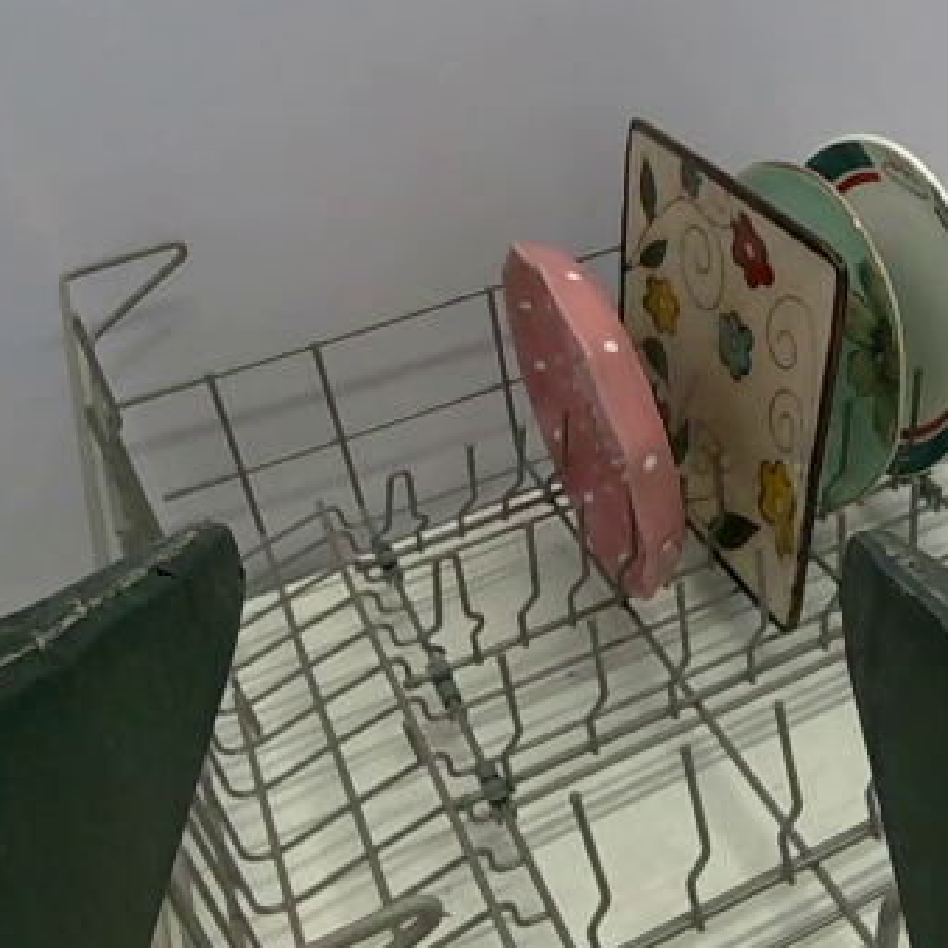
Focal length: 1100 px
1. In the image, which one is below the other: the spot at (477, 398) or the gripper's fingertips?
The gripper's fingertips
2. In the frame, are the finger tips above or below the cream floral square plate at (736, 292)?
Below
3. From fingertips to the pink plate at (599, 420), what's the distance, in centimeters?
35.2 centimetres
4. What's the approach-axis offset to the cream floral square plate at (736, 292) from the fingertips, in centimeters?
31.4 centimetres
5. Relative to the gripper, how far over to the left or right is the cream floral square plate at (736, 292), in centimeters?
Right by 8.3 centimetres
